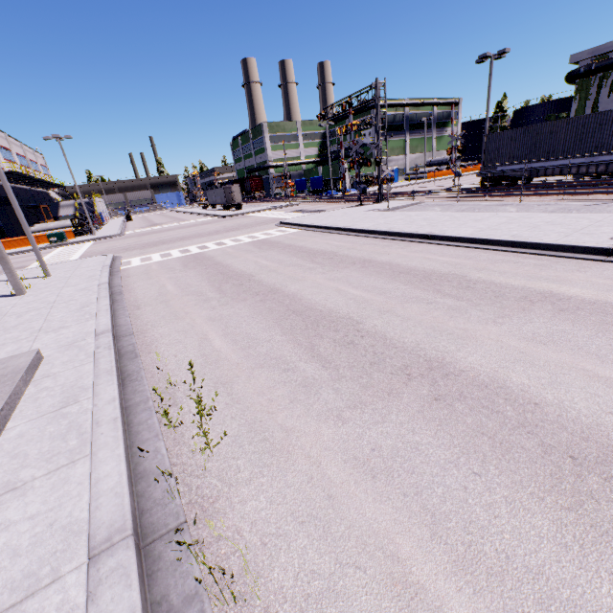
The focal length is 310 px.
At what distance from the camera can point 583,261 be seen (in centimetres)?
805

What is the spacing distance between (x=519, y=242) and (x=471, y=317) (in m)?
5.50

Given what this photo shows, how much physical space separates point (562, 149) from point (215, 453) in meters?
26.5

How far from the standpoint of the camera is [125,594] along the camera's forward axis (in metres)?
2.24

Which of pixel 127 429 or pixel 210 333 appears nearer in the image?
pixel 127 429

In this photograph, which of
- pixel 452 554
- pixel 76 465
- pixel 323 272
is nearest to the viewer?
pixel 452 554

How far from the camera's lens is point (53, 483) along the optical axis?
10.8ft

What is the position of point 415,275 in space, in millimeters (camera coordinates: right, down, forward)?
(3115, -892, 8781)

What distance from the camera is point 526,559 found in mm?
2357

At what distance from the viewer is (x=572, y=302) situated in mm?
6090

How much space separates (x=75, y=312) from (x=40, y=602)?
8239mm

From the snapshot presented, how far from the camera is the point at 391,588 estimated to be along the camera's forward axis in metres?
2.30

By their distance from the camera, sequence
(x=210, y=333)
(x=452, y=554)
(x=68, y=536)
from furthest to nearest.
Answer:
(x=210, y=333) → (x=68, y=536) → (x=452, y=554)

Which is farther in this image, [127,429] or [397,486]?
[127,429]

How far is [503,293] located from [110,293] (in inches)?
478

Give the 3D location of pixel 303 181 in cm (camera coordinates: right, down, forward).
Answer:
(-61, -2280, 5591)

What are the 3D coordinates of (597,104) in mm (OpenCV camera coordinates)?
(28705, -19909, 30266)

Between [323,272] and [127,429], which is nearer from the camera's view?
[127,429]

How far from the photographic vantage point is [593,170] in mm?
18594

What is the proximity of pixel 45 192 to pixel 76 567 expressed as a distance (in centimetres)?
7788

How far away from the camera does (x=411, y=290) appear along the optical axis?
7742 millimetres

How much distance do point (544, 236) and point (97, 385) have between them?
1261cm

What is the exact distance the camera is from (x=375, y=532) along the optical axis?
2.68 meters
